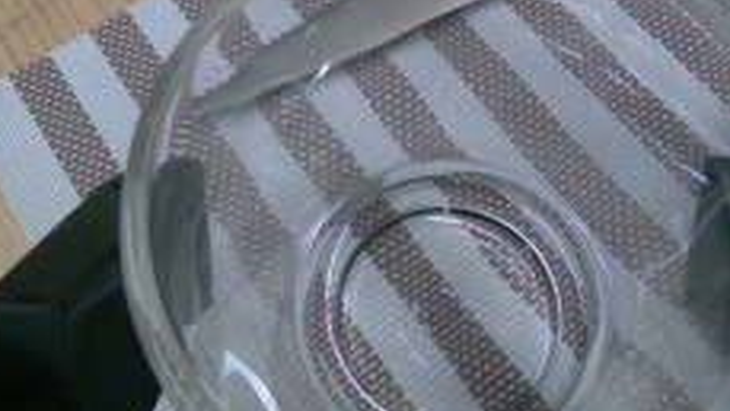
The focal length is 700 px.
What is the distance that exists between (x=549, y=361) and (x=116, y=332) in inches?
3.65

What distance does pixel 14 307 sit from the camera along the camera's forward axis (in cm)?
6.3

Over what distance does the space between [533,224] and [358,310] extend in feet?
0.136

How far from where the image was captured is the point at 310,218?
0.142 m

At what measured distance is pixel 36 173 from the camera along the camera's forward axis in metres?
0.169

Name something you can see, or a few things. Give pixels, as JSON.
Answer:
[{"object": "clear glass", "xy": [482, 243]}]

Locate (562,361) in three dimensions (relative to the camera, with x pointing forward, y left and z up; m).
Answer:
(0.137, -0.039, -0.030)

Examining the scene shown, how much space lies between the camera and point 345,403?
0.134m

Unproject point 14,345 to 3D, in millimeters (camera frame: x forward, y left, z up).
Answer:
(64, 31, -12)

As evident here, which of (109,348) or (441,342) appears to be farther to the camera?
(441,342)

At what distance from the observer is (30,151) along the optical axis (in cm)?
17.1

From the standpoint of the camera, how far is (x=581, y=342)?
13.6 cm

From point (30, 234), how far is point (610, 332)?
12.9cm

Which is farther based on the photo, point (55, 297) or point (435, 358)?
point (435, 358)

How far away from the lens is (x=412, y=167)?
15.1 centimetres

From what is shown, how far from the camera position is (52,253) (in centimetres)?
7.2
